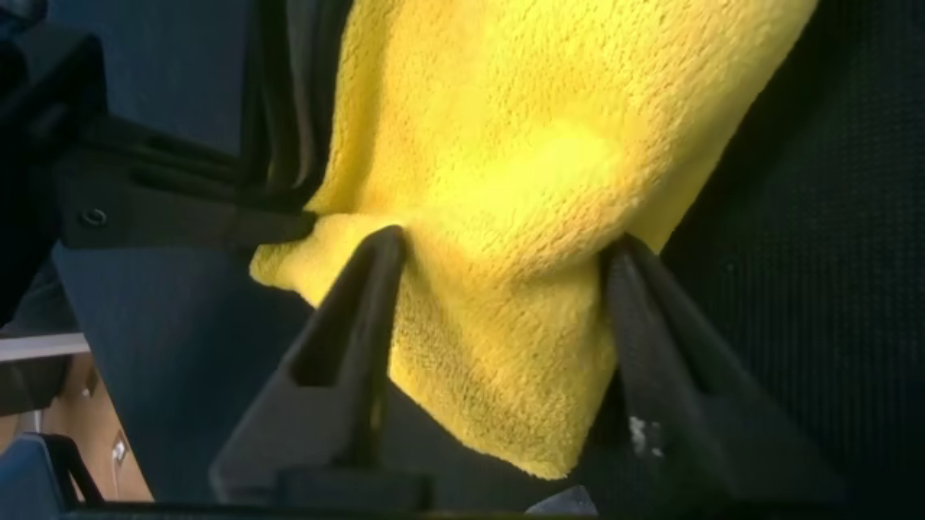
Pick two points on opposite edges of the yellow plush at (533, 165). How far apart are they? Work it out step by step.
Physical size ≈ 11.1 cm
Endpoints: (340, 64), (667, 236)
Size in pixels = sqrt((667 - 340)^2 + (236 - 64)^2) = 369 px
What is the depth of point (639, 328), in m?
0.107
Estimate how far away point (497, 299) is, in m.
0.129
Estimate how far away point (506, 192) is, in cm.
12.8
